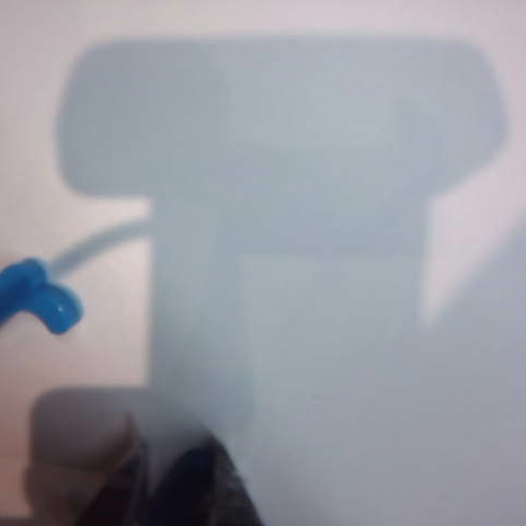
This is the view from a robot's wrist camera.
[request] in my own camera frame should I move up or down so I'm pointing straight at the light-blue letter @ (10, 306)
Tell me briefly.
[reply] Nudge it up.
[request] Before grasping the light-blue letter @ (10, 306), does the gripper need to go left? Answer yes or no.
[reply] Yes.
